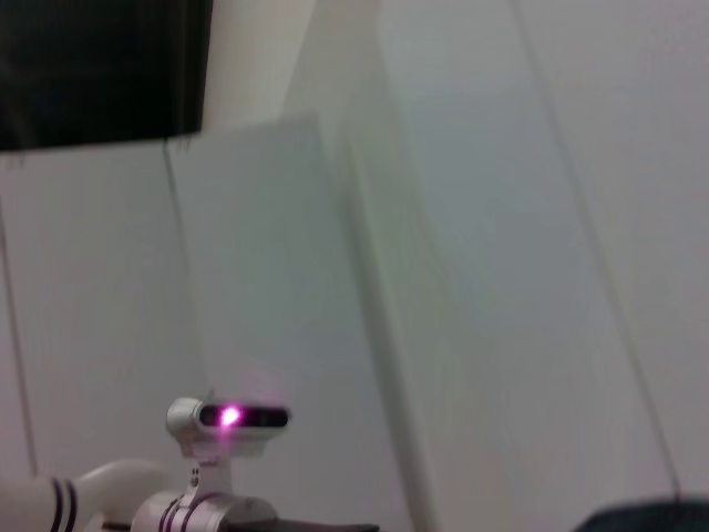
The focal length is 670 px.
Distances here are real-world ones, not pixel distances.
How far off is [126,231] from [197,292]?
19.2cm

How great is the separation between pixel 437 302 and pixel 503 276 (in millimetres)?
210

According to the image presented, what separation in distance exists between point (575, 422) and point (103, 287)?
971 mm

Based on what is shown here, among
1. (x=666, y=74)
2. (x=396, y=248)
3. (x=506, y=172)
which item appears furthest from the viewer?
(x=396, y=248)

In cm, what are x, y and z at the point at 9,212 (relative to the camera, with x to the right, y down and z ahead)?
(-70.9, -11.2, 136.3)

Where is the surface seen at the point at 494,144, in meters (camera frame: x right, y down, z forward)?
(0.166, -0.154, 0.843)

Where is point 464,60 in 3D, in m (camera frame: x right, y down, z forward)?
(0.134, -0.271, 0.880)

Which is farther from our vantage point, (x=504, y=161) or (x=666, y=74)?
(x=504, y=161)

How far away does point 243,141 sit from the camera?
4.502 ft

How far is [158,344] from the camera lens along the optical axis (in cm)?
134.8

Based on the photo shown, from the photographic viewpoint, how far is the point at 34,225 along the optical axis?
136.5 centimetres

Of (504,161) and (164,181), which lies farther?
(164,181)

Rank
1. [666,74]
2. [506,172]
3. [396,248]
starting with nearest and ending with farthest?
[666,74] → [506,172] → [396,248]

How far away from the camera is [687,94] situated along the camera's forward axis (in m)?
0.566

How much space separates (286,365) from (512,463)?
0.539 m

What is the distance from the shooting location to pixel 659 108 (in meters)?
0.595

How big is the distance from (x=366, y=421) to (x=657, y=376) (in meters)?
0.730

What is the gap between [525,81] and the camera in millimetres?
765

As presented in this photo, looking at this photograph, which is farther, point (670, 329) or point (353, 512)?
point (353, 512)

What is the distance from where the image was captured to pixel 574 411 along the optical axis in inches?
30.80

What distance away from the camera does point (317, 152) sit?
4.478ft

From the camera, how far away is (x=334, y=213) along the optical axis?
1350mm

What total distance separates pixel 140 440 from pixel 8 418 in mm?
263
